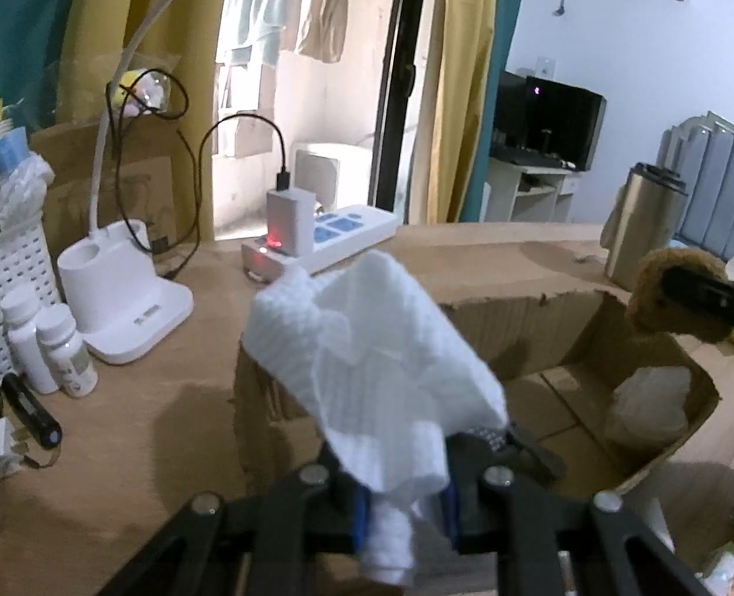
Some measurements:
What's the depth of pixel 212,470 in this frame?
Approx. 16.6 cm
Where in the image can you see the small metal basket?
Not in the image
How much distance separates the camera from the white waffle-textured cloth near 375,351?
Approx. 8.7 cm
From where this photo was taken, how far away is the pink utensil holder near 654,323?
No pink utensil holder in view
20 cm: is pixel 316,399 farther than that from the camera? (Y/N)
N
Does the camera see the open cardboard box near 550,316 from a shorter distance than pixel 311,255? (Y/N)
Y
